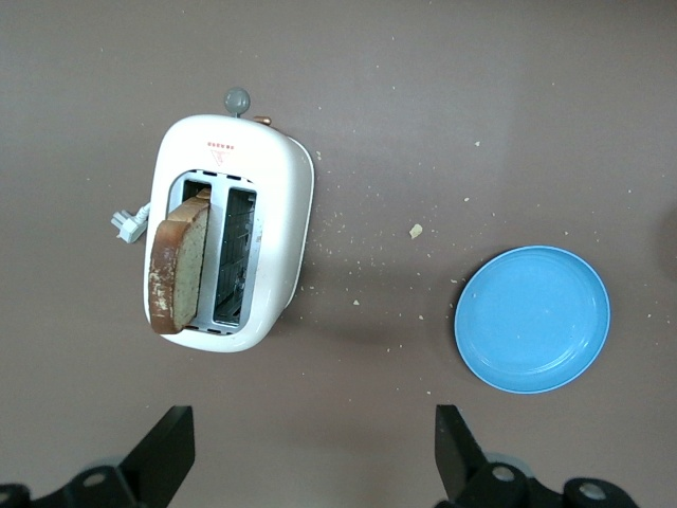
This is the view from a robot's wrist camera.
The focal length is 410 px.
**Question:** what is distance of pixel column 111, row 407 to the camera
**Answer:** approximately 58.3 cm

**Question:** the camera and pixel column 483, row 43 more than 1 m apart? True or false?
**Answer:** false

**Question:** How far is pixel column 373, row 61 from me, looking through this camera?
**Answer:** approximately 49.0 cm

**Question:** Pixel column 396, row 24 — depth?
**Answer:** approximately 48.2 cm

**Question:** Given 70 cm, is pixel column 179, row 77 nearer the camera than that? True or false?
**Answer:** true

